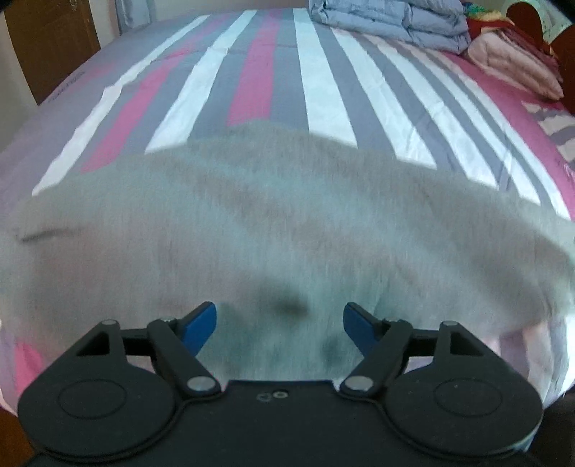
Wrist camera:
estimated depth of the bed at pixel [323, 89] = 37.2cm
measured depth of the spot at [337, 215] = 23.7cm
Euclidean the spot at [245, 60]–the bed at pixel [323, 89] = 20.2cm
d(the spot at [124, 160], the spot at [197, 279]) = 19.3cm
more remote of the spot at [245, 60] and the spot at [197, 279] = The spot at [245, 60]
